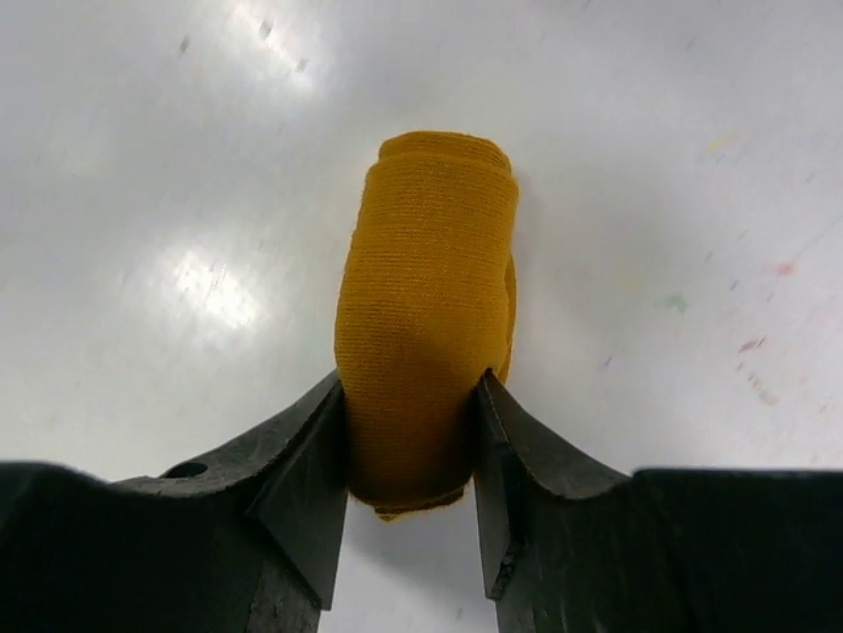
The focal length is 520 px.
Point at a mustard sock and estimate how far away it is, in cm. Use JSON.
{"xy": [426, 310], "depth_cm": 11.9}
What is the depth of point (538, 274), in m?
0.164
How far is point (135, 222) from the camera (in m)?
0.153
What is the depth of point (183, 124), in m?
0.152
